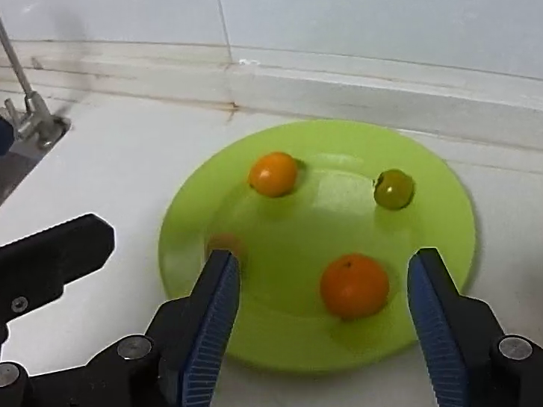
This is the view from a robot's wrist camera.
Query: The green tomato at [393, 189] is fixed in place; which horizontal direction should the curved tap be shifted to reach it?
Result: Right
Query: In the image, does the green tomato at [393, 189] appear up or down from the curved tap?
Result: Down
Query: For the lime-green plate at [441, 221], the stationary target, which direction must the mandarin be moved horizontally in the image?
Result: Right
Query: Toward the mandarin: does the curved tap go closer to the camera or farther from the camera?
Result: Closer
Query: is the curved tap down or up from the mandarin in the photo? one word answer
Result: Up
